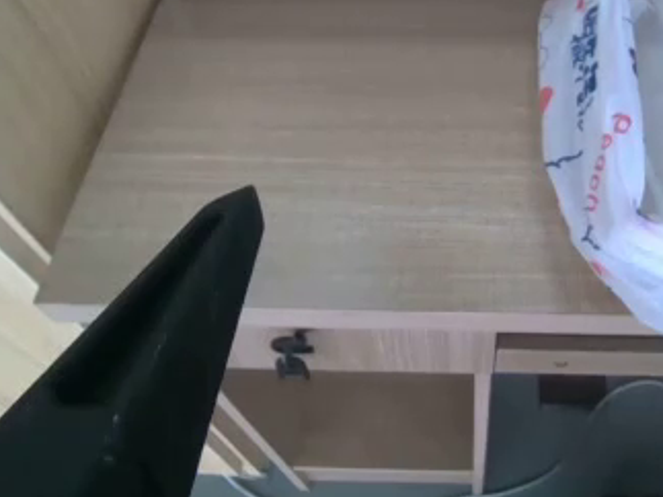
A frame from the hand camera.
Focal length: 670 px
The depth of pixel (122,321) is 98 mm.
The depth of pixel (569,218) is 420 mm.
The depth of pixel (298,360) is 528 mm.
